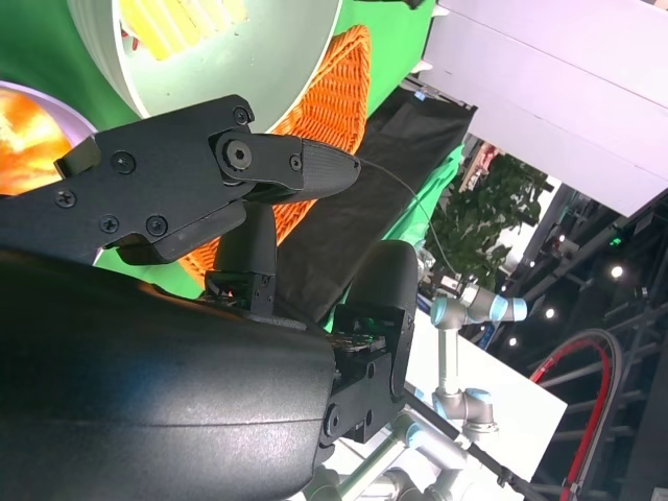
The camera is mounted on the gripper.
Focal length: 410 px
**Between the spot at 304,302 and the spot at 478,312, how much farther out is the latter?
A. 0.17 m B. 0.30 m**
B

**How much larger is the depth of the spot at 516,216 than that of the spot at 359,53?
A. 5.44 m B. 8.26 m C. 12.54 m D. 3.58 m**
D

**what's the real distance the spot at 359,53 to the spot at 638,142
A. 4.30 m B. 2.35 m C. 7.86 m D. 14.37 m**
B

